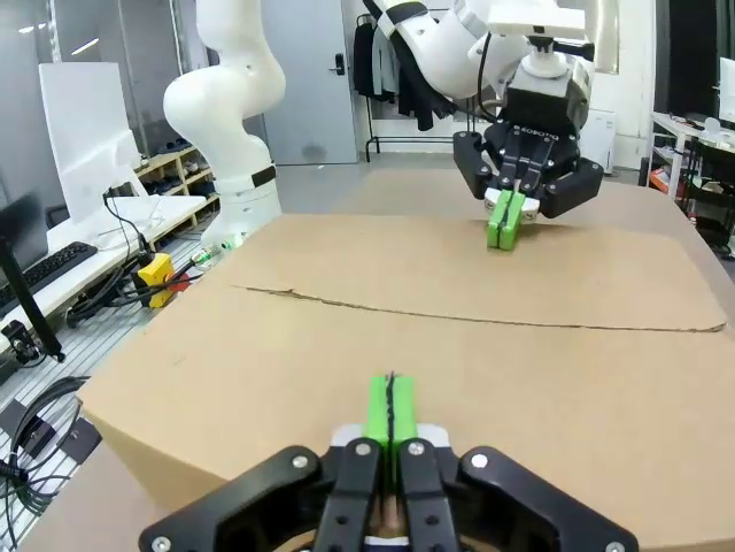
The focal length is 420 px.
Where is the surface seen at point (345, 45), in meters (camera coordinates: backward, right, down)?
(-3.162, -0.208, -2.122)

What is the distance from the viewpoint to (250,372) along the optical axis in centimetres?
19.0

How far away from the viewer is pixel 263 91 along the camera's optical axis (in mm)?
642

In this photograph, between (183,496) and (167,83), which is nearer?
(183,496)

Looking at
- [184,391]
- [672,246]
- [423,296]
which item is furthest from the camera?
[672,246]

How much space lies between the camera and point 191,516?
7.8cm

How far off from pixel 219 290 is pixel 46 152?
2.635 m

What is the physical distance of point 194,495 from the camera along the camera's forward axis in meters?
0.170

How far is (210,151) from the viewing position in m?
0.610

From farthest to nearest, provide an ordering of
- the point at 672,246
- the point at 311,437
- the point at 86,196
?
the point at 86,196 > the point at 672,246 > the point at 311,437

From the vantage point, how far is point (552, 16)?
9.25 inches

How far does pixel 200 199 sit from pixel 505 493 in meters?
1.092

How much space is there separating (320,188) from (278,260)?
3.072 m

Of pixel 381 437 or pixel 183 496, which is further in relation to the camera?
pixel 183 496

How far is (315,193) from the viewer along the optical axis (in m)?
3.113

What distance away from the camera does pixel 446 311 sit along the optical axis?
0.720 ft

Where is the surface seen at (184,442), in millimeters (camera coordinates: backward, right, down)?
(-154, -78, 66)

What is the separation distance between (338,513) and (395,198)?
23.90 inches

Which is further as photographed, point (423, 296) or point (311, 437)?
point (423, 296)

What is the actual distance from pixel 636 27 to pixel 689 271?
3.894 metres

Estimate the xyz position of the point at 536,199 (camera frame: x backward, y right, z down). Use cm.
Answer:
(-27.1, 11.9, -6.3)

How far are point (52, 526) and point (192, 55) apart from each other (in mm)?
3865

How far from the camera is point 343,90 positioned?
3.386m
